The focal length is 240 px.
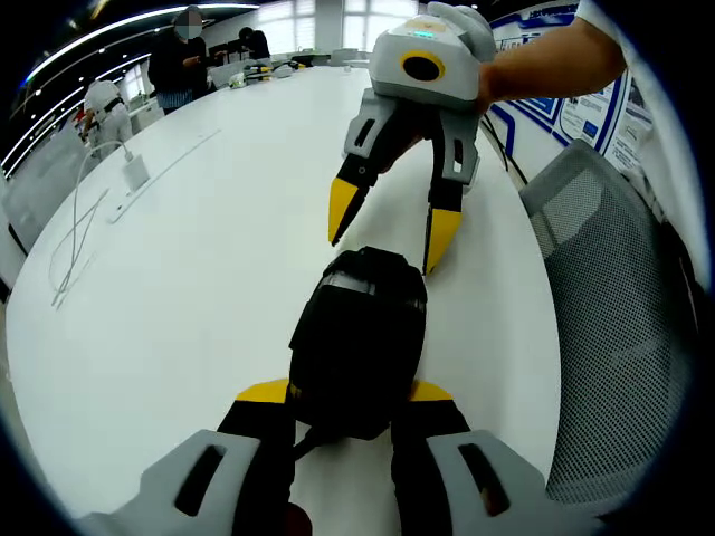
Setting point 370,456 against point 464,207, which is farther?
point 464,207

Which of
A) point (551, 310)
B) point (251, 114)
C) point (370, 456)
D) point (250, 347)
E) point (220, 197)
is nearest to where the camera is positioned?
point (370, 456)

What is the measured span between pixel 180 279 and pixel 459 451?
22.6 centimetres

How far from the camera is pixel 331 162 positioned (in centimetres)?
28.8

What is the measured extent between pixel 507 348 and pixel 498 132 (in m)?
3.560

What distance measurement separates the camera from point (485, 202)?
26.3 cm

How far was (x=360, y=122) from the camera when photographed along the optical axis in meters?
0.156

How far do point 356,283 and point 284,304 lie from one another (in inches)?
4.20

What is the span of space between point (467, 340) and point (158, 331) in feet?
0.805

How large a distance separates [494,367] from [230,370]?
7.41 inches

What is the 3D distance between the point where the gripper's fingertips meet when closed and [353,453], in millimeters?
50

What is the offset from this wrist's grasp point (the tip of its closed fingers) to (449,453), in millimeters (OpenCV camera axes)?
(26, -4, -65)

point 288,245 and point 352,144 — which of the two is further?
point 288,245

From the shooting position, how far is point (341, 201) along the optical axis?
17.1 cm

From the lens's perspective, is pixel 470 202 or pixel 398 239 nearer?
pixel 398 239

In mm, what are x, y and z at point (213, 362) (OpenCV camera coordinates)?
(-95, 63, 135)

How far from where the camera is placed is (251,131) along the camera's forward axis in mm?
366

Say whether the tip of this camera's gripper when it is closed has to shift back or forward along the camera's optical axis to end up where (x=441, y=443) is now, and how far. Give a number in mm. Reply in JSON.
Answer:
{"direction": "back", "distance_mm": 60}

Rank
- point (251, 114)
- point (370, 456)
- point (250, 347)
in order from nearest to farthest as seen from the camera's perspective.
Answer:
point (370, 456), point (250, 347), point (251, 114)

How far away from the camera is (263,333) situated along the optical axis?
0.152 meters

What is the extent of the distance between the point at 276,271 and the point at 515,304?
0.212 m

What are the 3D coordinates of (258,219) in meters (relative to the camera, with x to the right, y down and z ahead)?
(-0.092, -0.051, 0.218)

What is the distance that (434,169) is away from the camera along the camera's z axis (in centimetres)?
16.2

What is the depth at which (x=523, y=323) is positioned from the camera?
6.50 inches

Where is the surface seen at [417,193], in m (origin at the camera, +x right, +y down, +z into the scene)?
(0.077, -0.090, 0.258)

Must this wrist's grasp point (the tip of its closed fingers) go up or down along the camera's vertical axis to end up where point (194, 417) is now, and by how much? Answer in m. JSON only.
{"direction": "down", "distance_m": 0.039}

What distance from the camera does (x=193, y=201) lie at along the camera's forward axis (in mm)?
234
